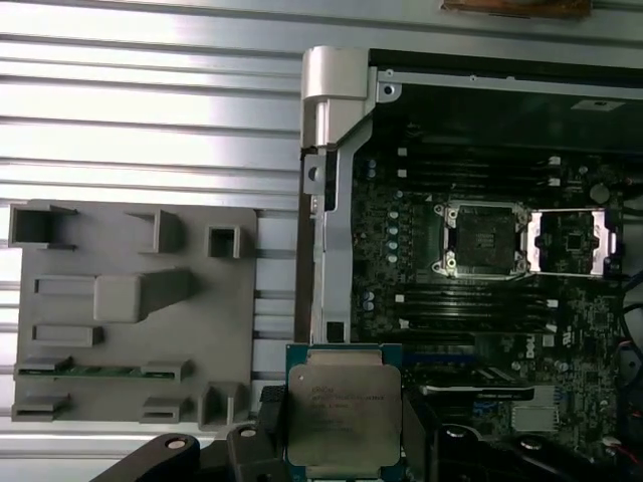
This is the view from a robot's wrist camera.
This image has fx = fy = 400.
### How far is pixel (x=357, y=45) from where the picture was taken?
It's 40 centimetres away.

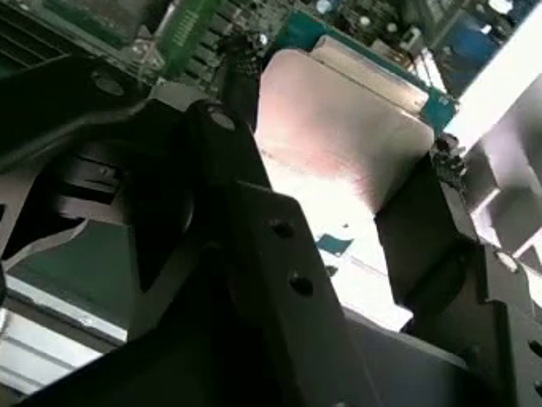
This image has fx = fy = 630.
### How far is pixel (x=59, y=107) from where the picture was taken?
It's 10 centimetres away.

